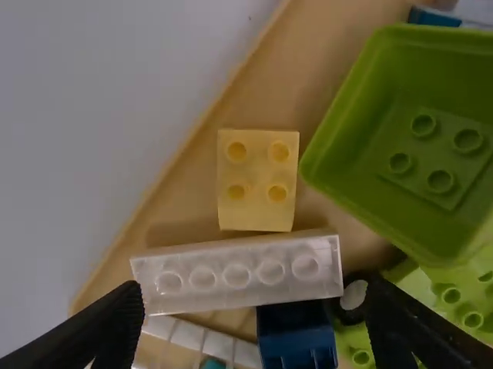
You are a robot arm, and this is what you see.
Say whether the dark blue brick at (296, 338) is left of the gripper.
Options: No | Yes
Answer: No
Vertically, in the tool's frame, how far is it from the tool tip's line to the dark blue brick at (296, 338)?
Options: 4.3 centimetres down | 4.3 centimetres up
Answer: 4.3 centimetres down
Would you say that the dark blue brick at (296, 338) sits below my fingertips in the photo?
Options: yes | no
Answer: yes
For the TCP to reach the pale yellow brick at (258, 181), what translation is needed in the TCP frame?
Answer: 0.2 centimetres to the right, 1.7 centimetres up and 4.9 centimetres forward.
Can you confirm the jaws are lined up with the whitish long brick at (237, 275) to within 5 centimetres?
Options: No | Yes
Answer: Yes
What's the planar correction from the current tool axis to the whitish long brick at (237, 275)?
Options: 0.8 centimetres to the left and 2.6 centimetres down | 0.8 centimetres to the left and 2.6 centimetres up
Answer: 0.8 centimetres to the left and 2.6 centimetres down
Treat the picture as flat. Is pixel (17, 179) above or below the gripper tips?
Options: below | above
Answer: above
